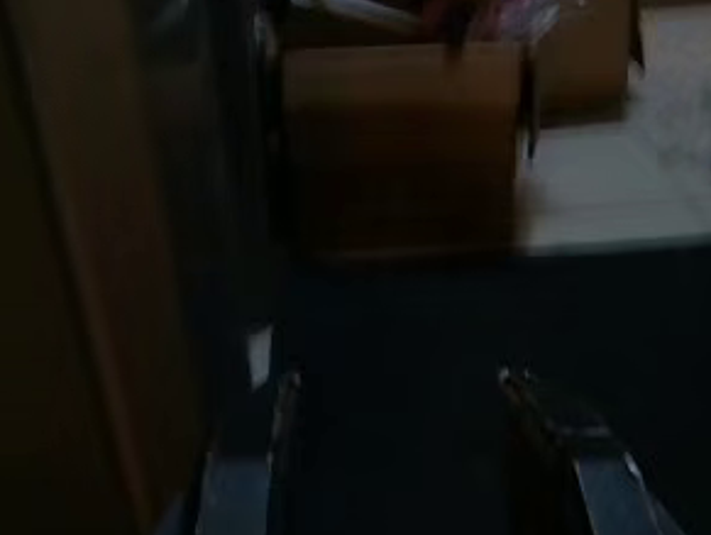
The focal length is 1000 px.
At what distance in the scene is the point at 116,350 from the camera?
0.56 m

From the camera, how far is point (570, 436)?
8.9cm

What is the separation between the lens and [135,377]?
575 mm

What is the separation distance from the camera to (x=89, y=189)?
510 mm

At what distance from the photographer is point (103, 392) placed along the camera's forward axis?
575mm

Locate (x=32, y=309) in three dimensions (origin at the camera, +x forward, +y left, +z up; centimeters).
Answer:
(53.7, 17.5, -2.2)

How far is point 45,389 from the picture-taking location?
56.9 centimetres

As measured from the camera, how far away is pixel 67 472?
23.82 inches

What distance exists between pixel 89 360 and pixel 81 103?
14.9 cm

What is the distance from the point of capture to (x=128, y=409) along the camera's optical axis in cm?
58.7

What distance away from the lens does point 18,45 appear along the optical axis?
458 mm

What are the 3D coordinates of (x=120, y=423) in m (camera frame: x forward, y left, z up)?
(0.590, 0.140, -0.093)

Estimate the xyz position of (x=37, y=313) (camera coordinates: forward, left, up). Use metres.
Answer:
(0.539, 0.173, -0.025)
